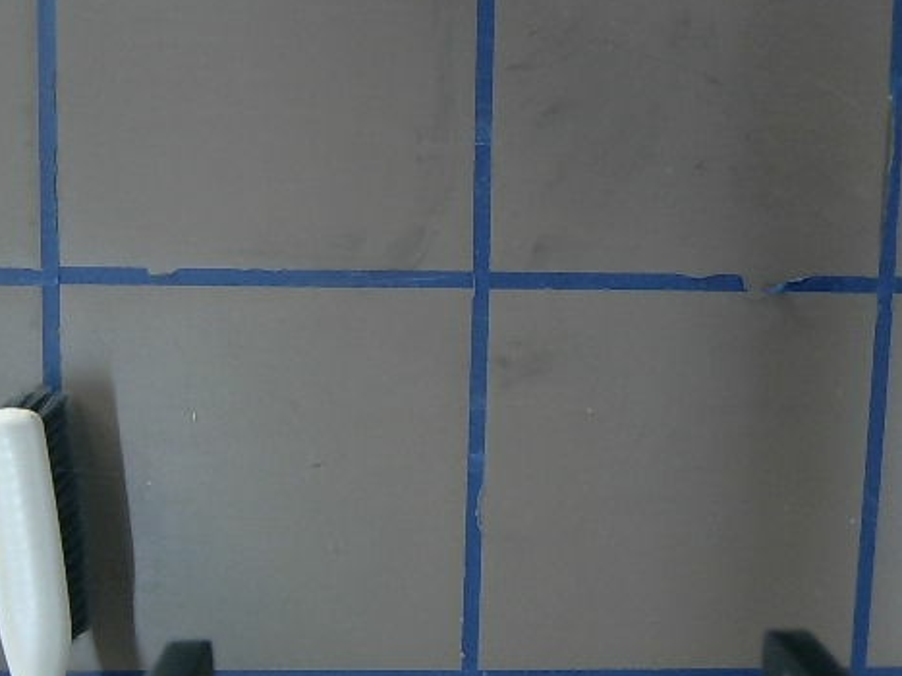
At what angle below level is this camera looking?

about 82 deg

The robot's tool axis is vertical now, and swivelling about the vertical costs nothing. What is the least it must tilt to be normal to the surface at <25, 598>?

about 11 deg

